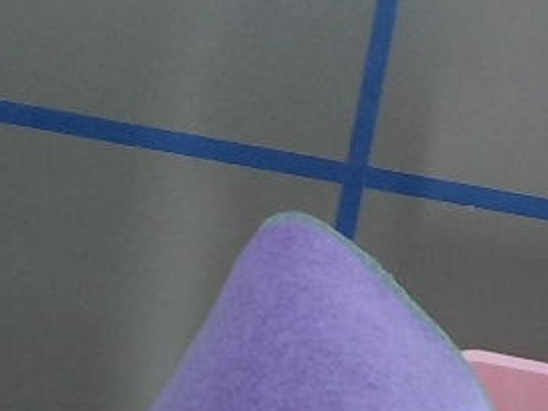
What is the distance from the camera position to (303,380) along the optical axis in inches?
7.96

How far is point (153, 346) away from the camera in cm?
41.9

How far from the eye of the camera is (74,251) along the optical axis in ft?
1.375

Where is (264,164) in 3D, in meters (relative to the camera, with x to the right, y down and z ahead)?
(-0.005, -0.019, 0.425)

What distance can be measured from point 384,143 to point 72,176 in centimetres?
14.5

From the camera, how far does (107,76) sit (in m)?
0.423

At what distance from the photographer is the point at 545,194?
43.0 centimetres

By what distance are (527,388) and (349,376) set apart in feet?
0.817

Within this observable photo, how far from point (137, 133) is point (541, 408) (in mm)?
227

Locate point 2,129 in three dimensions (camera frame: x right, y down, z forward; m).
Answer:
(-0.123, -0.035, 0.420)

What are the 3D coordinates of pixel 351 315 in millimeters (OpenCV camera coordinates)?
(18, 26, 217)

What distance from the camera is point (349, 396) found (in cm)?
19.6

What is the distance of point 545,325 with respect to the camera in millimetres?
427

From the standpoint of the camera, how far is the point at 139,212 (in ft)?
1.382

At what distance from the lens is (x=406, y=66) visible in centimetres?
43.0

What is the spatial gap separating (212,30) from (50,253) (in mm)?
127

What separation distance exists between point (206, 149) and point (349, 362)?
233 mm

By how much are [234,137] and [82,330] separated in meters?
0.112
